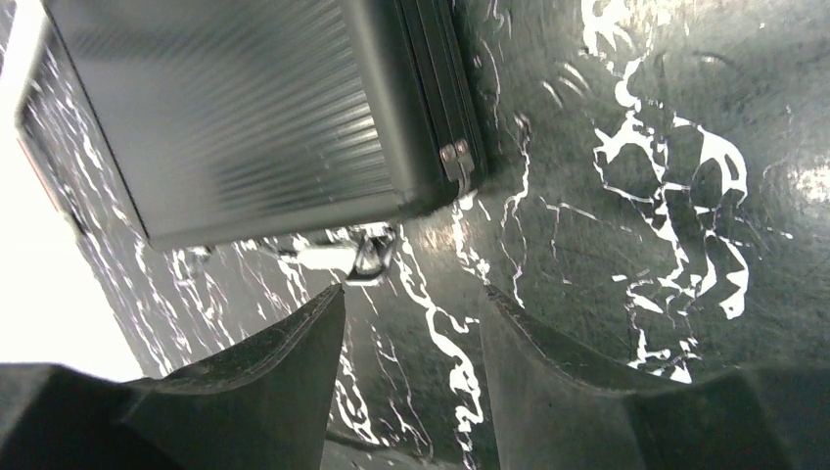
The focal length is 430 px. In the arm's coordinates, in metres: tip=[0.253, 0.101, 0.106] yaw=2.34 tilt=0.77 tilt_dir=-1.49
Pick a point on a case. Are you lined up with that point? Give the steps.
Case: pixel (284, 108)
Spot straight below the gripper: (509, 212)
Offset right in the picture ≈ -0.087 m
Offset up in the picture ≈ 0.052 m
Picture right, in the arm's axes = (cos(yaw), sin(yaw)) = (cos(2.34), sin(2.34)) = (-0.696, 0.718)
Picture up, in the arm's axes = (-sin(yaw), cos(yaw)) = (-0.718, -0.696)
Move = offset right * picture right + offset up * picture up = -0.087 * (-0.696, 0.718) + 0.052 * (-0.718, -0.696) = (0.023, -0.099) m
New position = tip + move = (0.253, 0.101) + (0.023, -0.099) = (0.276, 0.002) m
Distance to move = sqrt(0.023^2 + (-0.099)^2) = 0.102 m
Lined up (within 0.02 m)? 0.102 >= 0.02, so no
